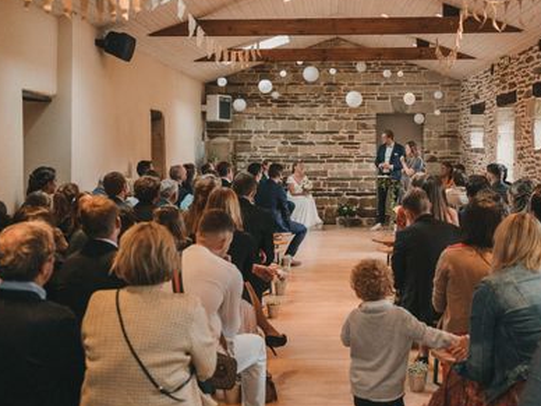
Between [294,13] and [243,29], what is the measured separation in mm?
2350

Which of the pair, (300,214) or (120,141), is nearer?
(120,141)

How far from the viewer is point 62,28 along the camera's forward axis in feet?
25.8

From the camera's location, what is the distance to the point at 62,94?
7866 millimetres

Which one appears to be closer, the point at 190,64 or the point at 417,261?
the point at 417,261

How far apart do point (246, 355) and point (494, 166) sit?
183 inches

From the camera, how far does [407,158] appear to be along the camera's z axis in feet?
42.5

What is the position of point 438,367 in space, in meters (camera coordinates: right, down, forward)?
(1.20, 1.17, 4.92)

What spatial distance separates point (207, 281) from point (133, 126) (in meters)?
7.42

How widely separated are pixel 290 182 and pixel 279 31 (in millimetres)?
3004

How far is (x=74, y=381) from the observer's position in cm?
248

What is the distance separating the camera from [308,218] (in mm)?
11989

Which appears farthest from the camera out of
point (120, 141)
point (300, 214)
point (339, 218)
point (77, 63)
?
point (339, 218)

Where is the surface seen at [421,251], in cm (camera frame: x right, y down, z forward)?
(89, 29, 405)

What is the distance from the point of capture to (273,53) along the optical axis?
42.1ft

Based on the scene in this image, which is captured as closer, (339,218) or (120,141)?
(120,141)

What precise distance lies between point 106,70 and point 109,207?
20.7ft

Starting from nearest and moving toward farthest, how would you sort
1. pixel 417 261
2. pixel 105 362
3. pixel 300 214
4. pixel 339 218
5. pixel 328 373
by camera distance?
pixel 105 362
pixel 417 261
pixel 328 373
pixel 300 214
pixel 339 218

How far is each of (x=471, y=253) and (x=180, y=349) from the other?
5.04 ft

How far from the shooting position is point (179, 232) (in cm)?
402

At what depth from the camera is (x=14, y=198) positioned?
22.5 feet

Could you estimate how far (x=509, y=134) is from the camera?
1154cm

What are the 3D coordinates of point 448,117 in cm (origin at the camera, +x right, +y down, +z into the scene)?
(407, -194, 1551)
